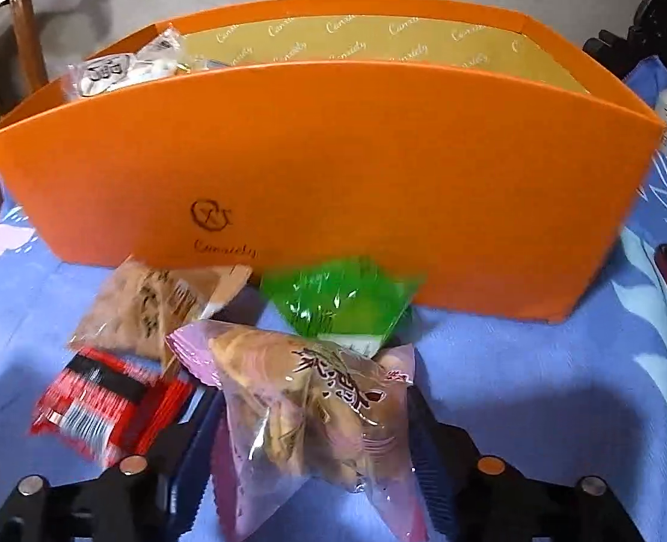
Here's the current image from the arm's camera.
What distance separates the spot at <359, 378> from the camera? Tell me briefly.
Around 4.4 inches.
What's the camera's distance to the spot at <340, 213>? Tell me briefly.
Approximately 5.6 inches.
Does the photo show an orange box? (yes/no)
Yes
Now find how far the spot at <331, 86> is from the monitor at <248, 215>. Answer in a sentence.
I can't find the monitor in this picture.
